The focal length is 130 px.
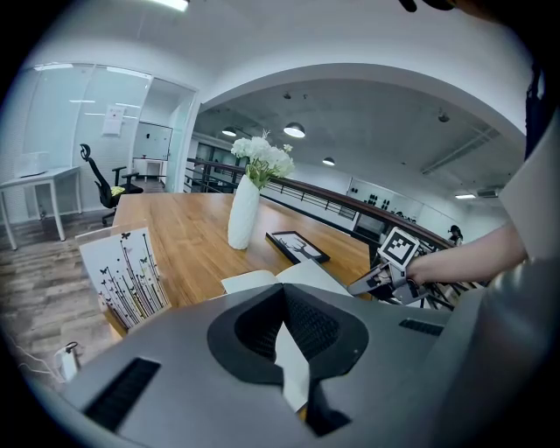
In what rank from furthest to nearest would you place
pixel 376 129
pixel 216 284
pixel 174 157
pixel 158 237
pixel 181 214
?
pixel 376 129
pixel 174 157
pixel 181 214
pixel 158 237
pixel 216 284

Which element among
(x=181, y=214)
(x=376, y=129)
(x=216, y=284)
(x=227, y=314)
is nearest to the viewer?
(x=227, y=314)

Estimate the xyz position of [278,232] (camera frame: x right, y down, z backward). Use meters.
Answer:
(-0.008, 0.041, -0.536)

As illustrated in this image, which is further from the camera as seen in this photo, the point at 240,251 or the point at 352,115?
the point at 352,115

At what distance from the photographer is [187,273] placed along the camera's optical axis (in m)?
0.233

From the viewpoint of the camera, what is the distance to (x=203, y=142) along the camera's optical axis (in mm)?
4719

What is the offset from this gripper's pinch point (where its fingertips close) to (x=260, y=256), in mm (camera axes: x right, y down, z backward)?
(-66, 46, -258)

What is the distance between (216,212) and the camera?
0.571 metres

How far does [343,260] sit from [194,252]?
0.509m

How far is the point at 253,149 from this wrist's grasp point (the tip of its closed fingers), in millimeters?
241

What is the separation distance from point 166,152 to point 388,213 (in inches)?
182.82

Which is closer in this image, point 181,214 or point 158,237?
point 158,237

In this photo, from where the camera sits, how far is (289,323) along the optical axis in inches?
3.62

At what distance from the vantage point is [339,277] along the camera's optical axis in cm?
37.0

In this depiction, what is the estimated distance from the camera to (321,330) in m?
0.064

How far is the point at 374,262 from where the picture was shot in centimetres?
82.1

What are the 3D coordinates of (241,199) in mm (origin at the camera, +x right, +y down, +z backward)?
(-99, -56, -320)

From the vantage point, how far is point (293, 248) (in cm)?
44.6

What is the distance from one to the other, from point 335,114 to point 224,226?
3.989 m

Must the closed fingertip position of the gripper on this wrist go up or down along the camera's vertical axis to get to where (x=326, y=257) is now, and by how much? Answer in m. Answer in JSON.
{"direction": "down", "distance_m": 0.073}

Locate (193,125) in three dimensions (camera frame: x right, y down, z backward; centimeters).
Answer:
(-183.2, -204.5, -211.7)

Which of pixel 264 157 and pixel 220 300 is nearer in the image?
pixel 220 300

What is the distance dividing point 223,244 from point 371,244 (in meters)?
0.980

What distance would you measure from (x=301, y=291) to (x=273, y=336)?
0.144 ft

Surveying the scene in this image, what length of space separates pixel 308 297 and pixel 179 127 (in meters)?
3.776

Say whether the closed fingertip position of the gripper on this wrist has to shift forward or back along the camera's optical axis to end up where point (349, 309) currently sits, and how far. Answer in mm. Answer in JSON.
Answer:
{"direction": "back", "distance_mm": 46}

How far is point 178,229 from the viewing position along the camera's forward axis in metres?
0.358
